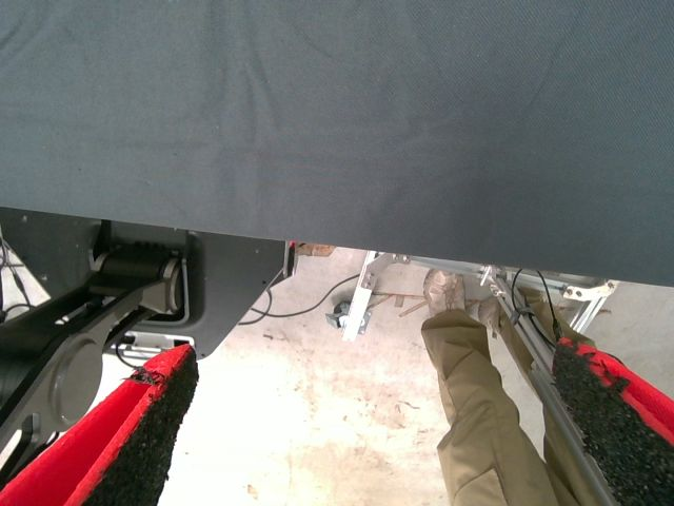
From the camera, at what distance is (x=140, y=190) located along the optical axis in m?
0.232

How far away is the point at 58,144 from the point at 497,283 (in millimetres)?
1019

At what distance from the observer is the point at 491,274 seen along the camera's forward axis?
1098 mm

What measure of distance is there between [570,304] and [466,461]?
0.627 metres

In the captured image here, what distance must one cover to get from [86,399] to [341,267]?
2.633 feet

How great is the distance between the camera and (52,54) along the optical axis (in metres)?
0.199

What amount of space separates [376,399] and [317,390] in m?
0.223

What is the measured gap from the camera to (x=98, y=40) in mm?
197

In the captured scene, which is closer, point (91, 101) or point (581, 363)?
point (581, 363)

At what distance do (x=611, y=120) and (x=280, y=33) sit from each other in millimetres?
182

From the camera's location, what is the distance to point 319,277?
1270mm

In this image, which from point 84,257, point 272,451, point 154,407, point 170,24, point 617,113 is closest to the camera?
point 154,407

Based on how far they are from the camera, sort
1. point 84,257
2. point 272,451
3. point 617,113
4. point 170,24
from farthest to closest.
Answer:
point 272,451
point 84,257
point 617,113
point 170,24

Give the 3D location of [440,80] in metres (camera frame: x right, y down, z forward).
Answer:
(0.050, -0.086, 0.208)

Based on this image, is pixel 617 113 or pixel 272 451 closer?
pixel 617 113

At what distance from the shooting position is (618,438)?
7.5cm

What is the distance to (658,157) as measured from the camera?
22.7 centimetres

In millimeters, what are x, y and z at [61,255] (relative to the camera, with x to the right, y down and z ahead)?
(-635, 18, 902)

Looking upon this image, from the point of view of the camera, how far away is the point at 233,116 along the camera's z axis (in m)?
0.215

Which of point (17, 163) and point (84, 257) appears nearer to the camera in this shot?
point (17, 163)

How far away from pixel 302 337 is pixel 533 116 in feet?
4.072

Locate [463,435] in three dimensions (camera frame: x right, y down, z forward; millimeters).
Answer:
(245, 383, 817)

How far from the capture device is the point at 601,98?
213mm
